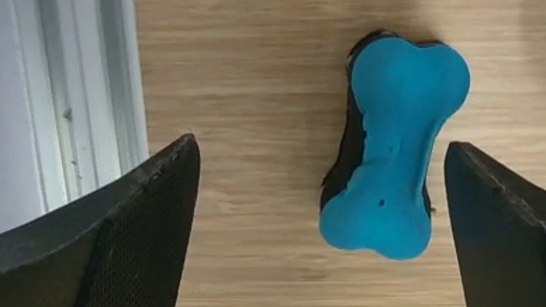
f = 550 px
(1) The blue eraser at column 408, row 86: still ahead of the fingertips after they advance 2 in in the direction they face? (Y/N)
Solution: N.
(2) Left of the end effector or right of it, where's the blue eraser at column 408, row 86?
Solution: right
